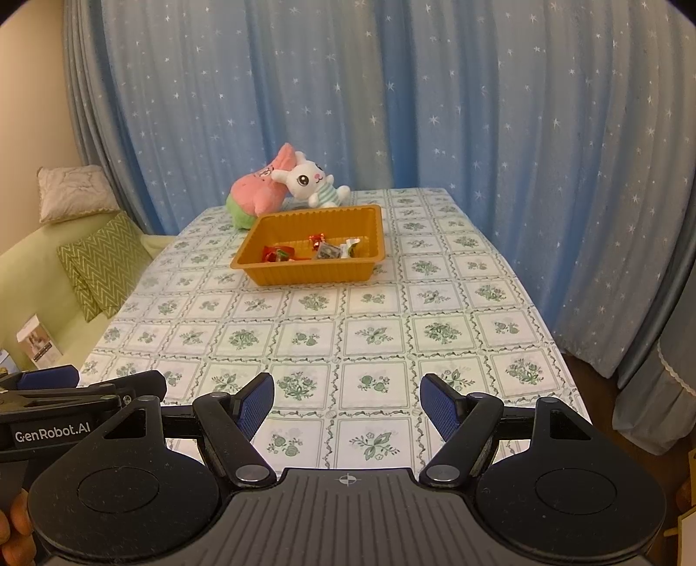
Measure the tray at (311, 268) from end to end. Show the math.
Actual span: about 27.4 cm
Endpoints: (238, 249), (384, 241)
Span in pixels = sqrt((384 - 238)^2 + (249 - 241)^2) = 146 px
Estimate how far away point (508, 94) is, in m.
0.732
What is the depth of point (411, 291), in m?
0.548
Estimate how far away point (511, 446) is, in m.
0.270
